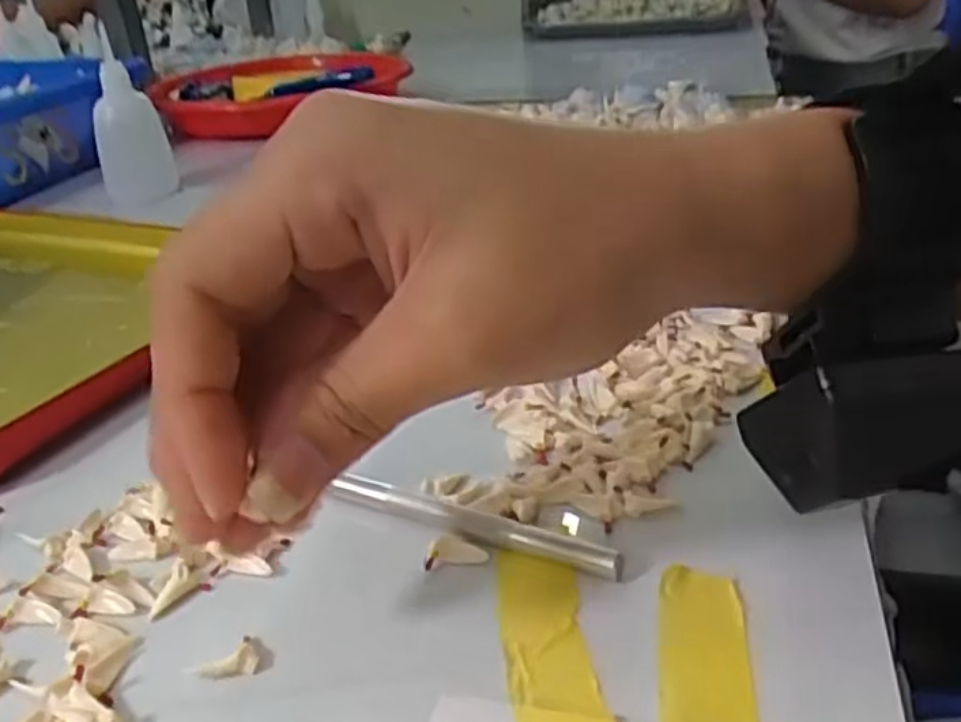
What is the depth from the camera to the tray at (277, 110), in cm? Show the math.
Edges: (155, 107), (412, 69)
Actual span across the line of sight ≈ 22.2 cm
Span in the image = √((412 - 155)² + (107 - 69)²) = 260 px
Focal length ≈ 870 px
Distance from the camera = focal length · actual span / span in the image = 870 · 22.2 / 260 = 74.3 cm
